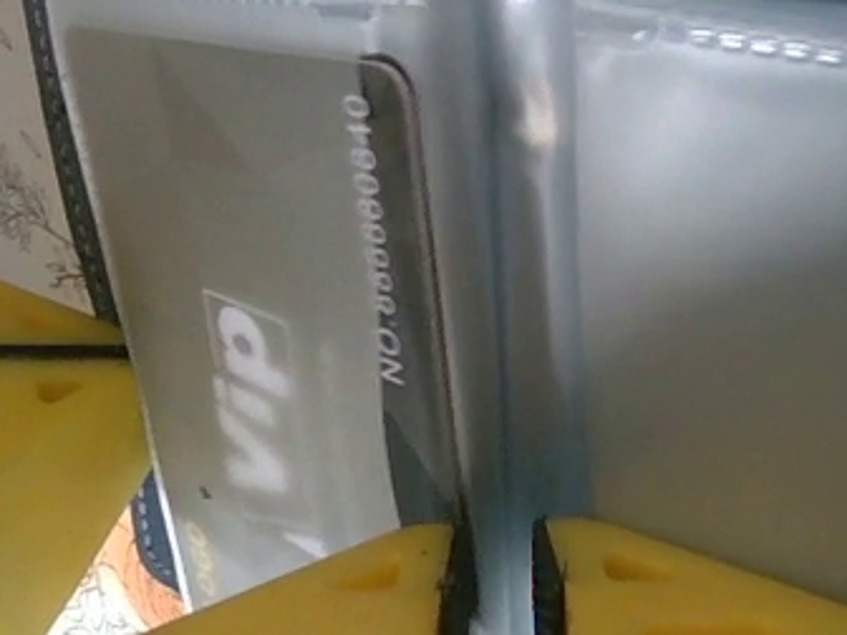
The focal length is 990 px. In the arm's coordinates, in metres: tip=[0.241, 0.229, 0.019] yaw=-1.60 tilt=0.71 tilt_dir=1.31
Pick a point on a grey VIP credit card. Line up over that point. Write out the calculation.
Grey VIP credit card: at (255, 177)
Spot straight below the gripper: (508, 560)
Error right in the image: about -0.030 m
Error up in the image: about 0.034 m
Image right, in the arm's axes = (cos(yaw), sin(yaw)) = (cos(-1.60), sin(-1.60)) = (-0.029, -1.000)
Image up, in the arm's axes = (-sin(yaw), cos(yaw)) = (1.000, -0.029)
Move = error right * image right + error up * image up = -0.030 * (-0.029, -1.000) + 0.034 * (1.000, -0.029) = (0.035, 0.029) m
Target = tip + move = (0.241, 0.229) + (0.035, 0.029) = (0.276, 0.258) m
Length of the move = sqrt(0.035^2 + 0.029^2) = 0.045 m
Lined up before moving (within 0.02 m)? 0.045 >= 0.02, so no
